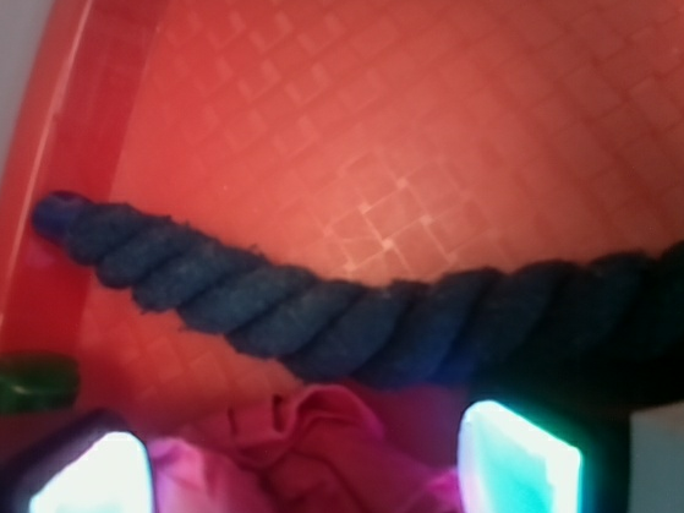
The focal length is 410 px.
### Camera distance of pixel (91, 359)? Tell me briefly.
About 3.4 in.

### What is the Euclidean distance between pixel (426, 485) and pixel (91, 359)? Tell me briefly.
approx 3.0 in

### Pixel (349, 214) closer than 1.5 in to the lens? Yes or no?
no

### I'm checking: pixel (426, 485) further than 4 in from the camera? Yes or no?
no

### How much distance lies between pixel (224, 87) and pixel (581, 22), point to point? Tell me briefly.
That's roughly 2.8 in.

### Looking at this photo, what's the depth of pixel (562, 146)? Tell me briefly.
Depth: 2.9 in.

### Find the depth of pixel (224, 87). Tell me briefly.
Estimated at 3.4 in.

### From the camera, how far is pixel (485, 28)? Tell me briefly.
Roughly 3.0 in.

